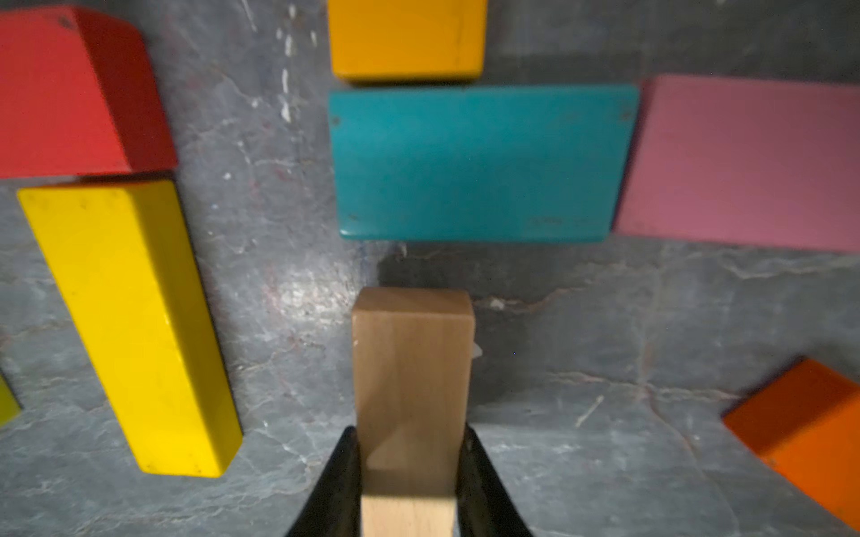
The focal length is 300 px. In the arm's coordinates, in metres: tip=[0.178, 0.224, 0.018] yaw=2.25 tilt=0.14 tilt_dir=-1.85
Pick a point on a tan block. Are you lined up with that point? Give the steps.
Tan block: at (412, 353)
Where the gripper would land: (420, 440)
Offset right in the picture ≈ -0.002 m
Offset up in the picture ≈ 0.036 m
Picture right, in the arm's axes = (cos(yaw), sin(yaw)) = (cos(2.25), sin(2.25)) = (-0.628, 0.778)
Picture up, in the arm's axes = (-sin(yaw), cos(yaw)) = (-0.778, -0.628)
Move = offset right * picture right + offset up * picture up = -0.002 * (-0.628, 0.778) + 0.036 * (-0.778, -0.628) = (-0.027, -0.024) m
Goal = tip + move = (0.178, 0.224) + (-0.027, -0.024) = (0.151, 0.200) m
Distance to move = sqrt((-0.027)^2 + (-0.024)^2) = 0.036 m
Lined up (within 0.02 m)? 0.036 >= 0.02, so no
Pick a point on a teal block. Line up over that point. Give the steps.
Teal block: at (479, 163)
Where the gripper would land: (420, 440)
Offset right in the picture ≈ 0.012 m
Offset up in the picture ≈ 0.079 m
Picture right, in the arm's axes = (cos(yaw), sin(yaw)) = (cos(2.25), sin(2.25)) = (-0.628, 0.778)
Picture up, in the arm's axes = (-sin(yaw), cos(yaw)) = (-0.778, -0.628)
Move = offset right * picture right + offset up * picture up = 0.012 * (-0.628, 0.778) + 0.079 * (-0.778, -0.628) = (-0.069, -0.040) m
Goal = tip + move = (0.178, 0.224) + (-0.069, -0.040) = (0.109, 0.184) m
Distance to move = sqrt((-0.069)^2 + (-0.040)^2) = 0.080 m
Lined up to begin with (within 0.02 m)? 0.080 >= 0.02, so no
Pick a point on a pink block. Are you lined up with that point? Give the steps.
Pink block: at (745, 163)
Where the gripper would land: (420, 440)
Offset right in the picture ≈ 0.065 m
Offset up in the picture ≈ 0.079 m
Picture right, in the arm's axes = (cos(yaw), sin(yaw)) = (cos(2.25), sin(2.25)) = (-0.628, 0.778)
Picture up, in the arm's axes = (-sin(yaw), cos(yaw)) = (-0.778, -0.628)
Move = offset right * picture right + offset up * picture up = 0.065 * (-0.628, 0.778) + 0.079 * (-0.778, -0.628) = (-0.102, 0.001) m
Goal = tip + move = (0.178, 0.224) + (-0.102, 0.001) = (0.076, 0.225) m
Distance to move = sqrt((-0.102)^2 + 0.001^2) = 0.102 m
Lined up (within 0.02 m)? 0.102 >= 0.02, so no
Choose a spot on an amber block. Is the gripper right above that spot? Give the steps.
Amber block: at (404, 37)
Where the gripper would land: (420, 440)
Offset right in the picture ≈ -0.003 m
Offset up in the picture ≈ 0.099 m
Picture right, in the arm's axes = (cos(yaw), sin(yaw)) = (cos(2.25), sin(2.25)) = (-0.628, 0.778)
Picture up, in the arm's axes = (-sin(yaw), cos(yaw)) = (-0.778, -0.628)
Move = offset right * picture right + offset up * picture up = -0.003 * (-0.628, 0.778) + 0.099 * (-0.778, -0.628) = (-0.075, -0.065) m
Goal = tip + move = (0.178, 0.224) + (-0.075, -0.065) = (0.103, 0.159) m
Distance to move = sqrt((-0.075)^2 + (-0.065)^2) = 0.099 m
Lined up (within 0.02 m)? 0.099 >= 0.02, so no
